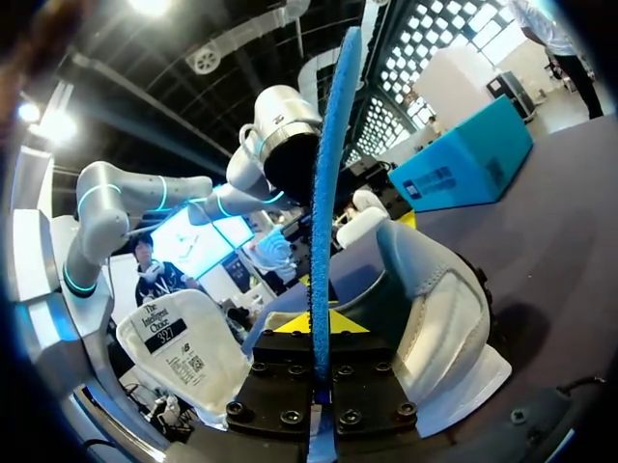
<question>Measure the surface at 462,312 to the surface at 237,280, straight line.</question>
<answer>Around 182.9 in, point to point.</answer>
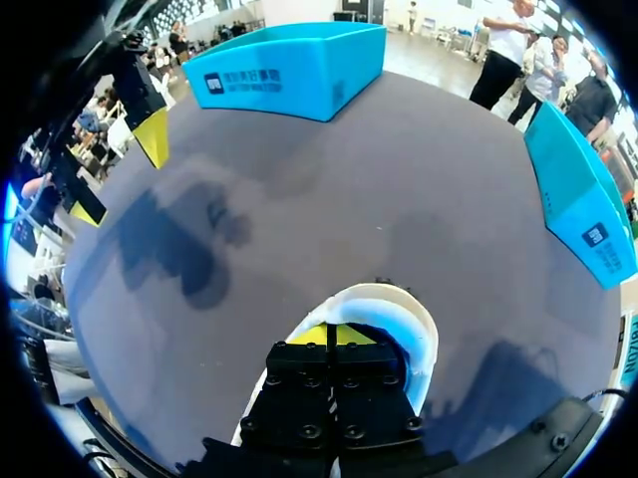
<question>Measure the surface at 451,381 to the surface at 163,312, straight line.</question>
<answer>Around 12.8 in, point to point.</answer>
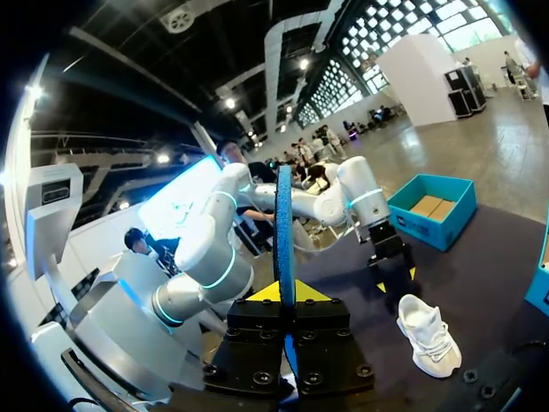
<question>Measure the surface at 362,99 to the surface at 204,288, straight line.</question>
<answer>Around 314.5 in, point to point.</answer>
